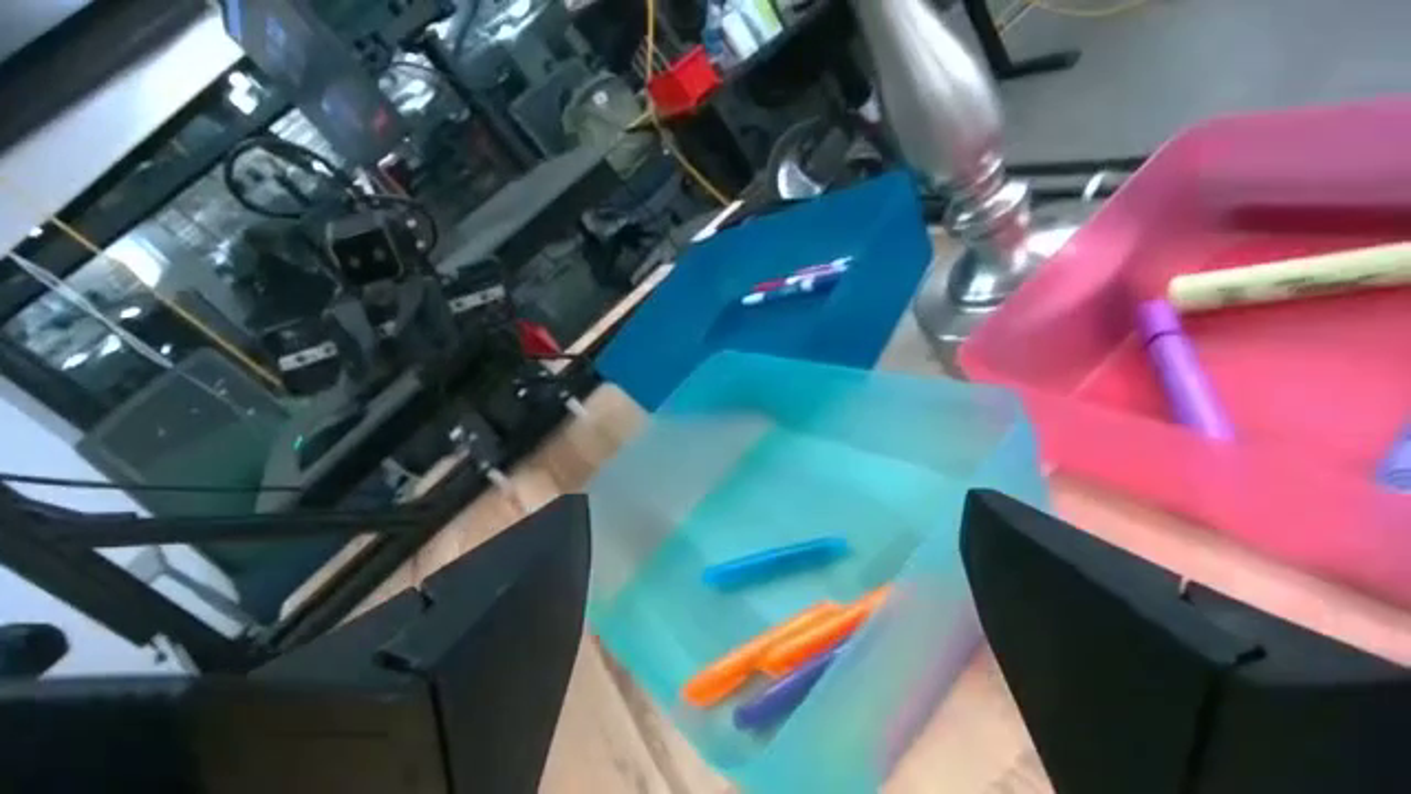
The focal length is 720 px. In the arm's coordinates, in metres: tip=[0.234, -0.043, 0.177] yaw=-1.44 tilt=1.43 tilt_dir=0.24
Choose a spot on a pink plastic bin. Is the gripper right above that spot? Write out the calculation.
Pink plastic bin: pixel (1271, 186)
Where the gripper would land: below the picture
Error right in the picture ≈ 0.197 m
Error up in the picture ≈ 0.266 m
Picture right, in the arm's axes = (cos(yaw), sin(yaw)) = (cos(-1.44), sin(-1.44)) = (0.130, -0.991)
Picture up, in the arm's axes = (-sin(yaw), cos(yaw)) = (0.991, 0.130)
Move = error right × picture right + error up × picture up = 0.197 × (0.130, -0.991) + 0.266 × (0.991, 0.130) = (0.289, -0.161) m
Goal = tip + move = (0.234, -0.043) + (0.289, -0.161) = (0.523, -0.204) m
Distance to move = √(0.289² + (-0.161)²) = 0.331 m
Lined up (within 0.02 m)? 0.331 ≥ 0.02, so no
